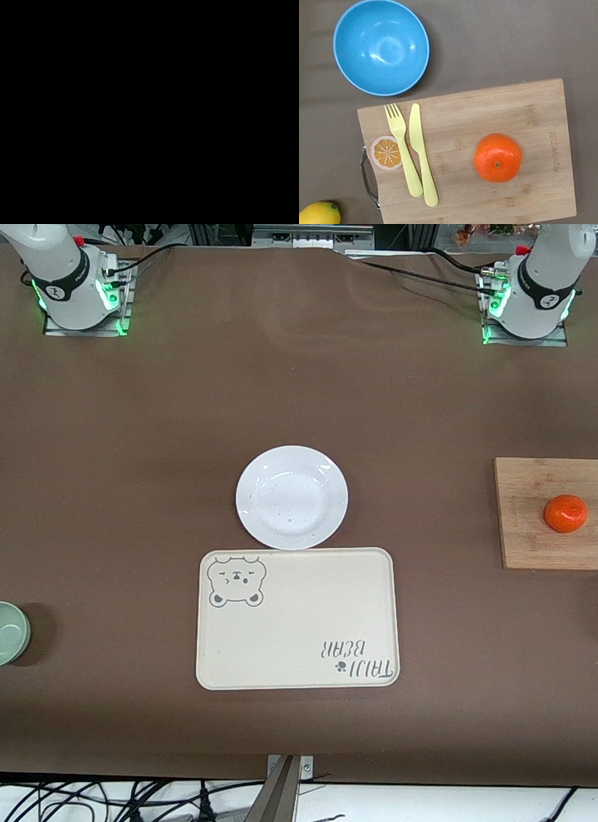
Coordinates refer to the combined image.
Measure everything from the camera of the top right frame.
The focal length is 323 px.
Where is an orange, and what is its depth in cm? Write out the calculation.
Location: (498, 158)
Endpoints: (492, 182), (504, 134)
Apparent size = sqrt((504 - 492)^2 + (182 - 134)^2) = 49 px
Actual size ≈ 7.4 cm
Depth = focal length * actual size / apparent size = 323 * 7.4 / 49 = 48.8 cm
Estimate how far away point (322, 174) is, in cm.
53.8
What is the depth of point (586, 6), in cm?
49.6
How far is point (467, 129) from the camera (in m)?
0.52
